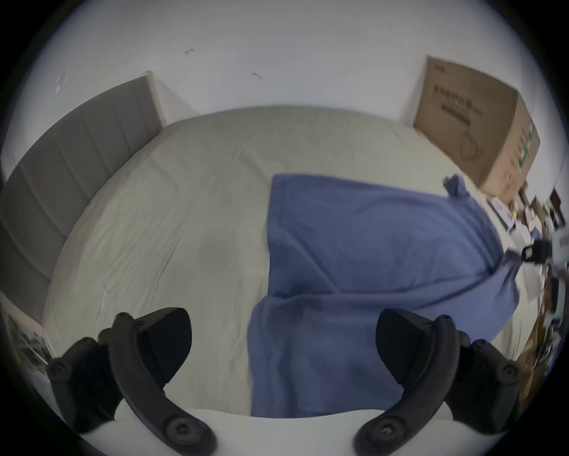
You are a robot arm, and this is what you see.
1. Q: distance between the spot at pixel [384, 129] and the spot at pixel [429, 177]?
1) 70.7 cm 2) 32.7 cm
2
2. Taking the spot at pixel [429, 177] as the reference, how far behind it is the spot at pixel [206, 139] in depth?
1) 11.4 cm 2) 23.3 cm 3) 47.5 cm
1
3. Who is nearer to the camera, the spot at pixel [350, 186] or the spot at pixel [318, 239]?
1) the spot at pixel [318, 239] 2) the spot at pixel [350, 186]
1
4. What is the depth value of the spot at pixel [367, 111]?
1) 49.7 cm 2) 71.1 cm
2
5. Say which is more distant from the camera: the spot at pixel [384, 129] or the spot at pixel [143, 223].
1) the spot at pixel [143, 223] 2) the spot at pixel [384, 129]
2
6. Checking: how far is the spot at pixel [367, 111] from the spot at pixel [318, 239]?
1) 55.4 cm 2) 33.4 cm 3) 152.7 cm 4) 92.0 cm
4
